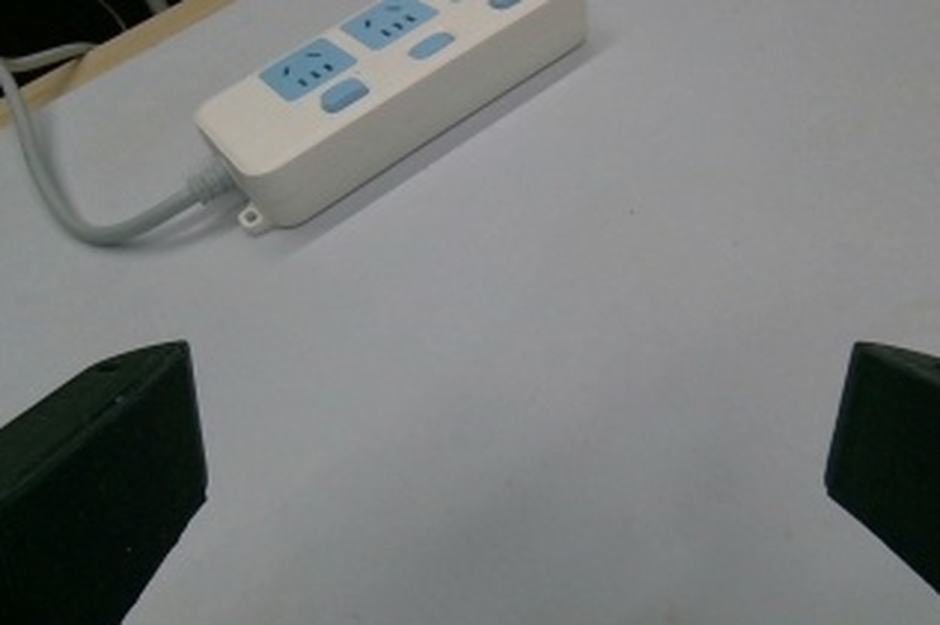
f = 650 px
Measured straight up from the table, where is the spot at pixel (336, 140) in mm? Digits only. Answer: 26
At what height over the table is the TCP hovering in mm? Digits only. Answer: 71
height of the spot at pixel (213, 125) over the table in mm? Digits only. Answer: 29
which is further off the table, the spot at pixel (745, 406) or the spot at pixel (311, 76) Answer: spot at pixel (311, 76)
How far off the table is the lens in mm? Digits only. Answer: 164
